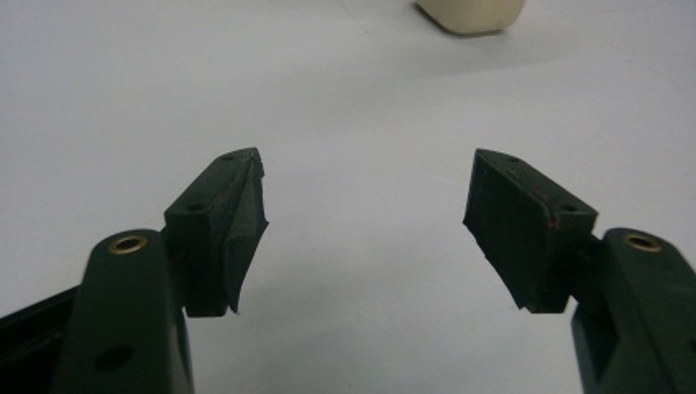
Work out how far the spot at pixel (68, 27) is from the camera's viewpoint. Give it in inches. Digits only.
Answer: 9.1
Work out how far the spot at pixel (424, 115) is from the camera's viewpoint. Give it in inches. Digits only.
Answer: 9.0
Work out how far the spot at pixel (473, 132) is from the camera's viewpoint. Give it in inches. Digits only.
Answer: 8.9
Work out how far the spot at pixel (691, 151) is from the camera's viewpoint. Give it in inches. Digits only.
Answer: 9.8
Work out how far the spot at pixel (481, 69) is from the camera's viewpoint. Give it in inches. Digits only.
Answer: 10.9
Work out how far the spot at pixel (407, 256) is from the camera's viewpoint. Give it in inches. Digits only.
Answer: 6.3
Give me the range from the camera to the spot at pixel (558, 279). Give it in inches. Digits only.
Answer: 3.2
